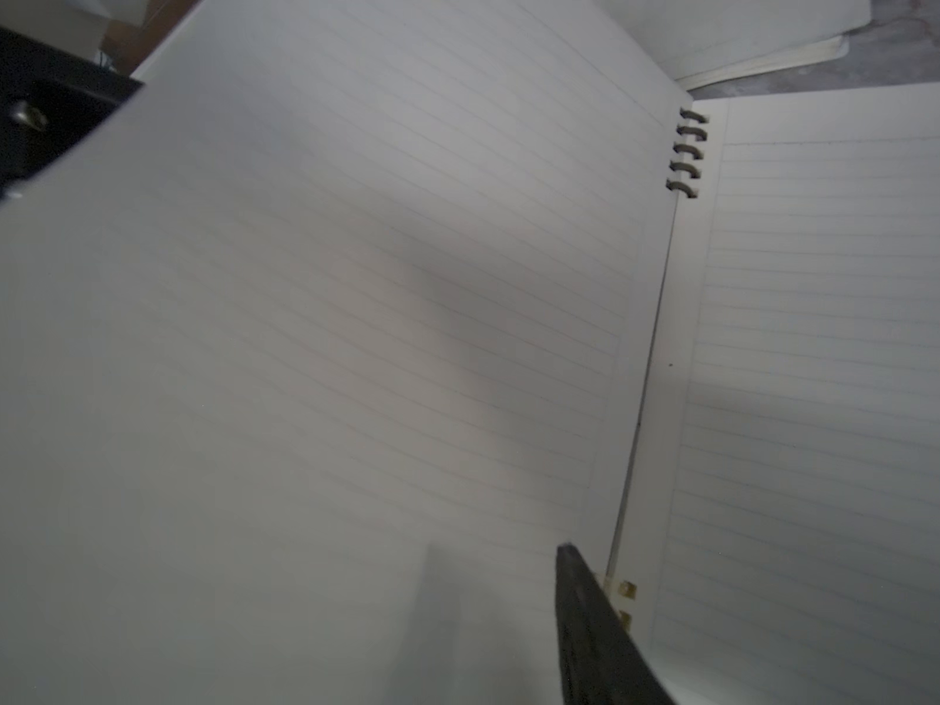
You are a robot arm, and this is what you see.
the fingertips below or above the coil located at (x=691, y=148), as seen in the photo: Below.
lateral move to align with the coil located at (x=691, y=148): Right 9.7cm.
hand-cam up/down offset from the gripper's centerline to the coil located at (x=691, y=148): Up 8.2cm.
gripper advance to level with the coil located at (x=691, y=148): 16.3cm.
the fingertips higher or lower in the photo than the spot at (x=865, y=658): Higher.
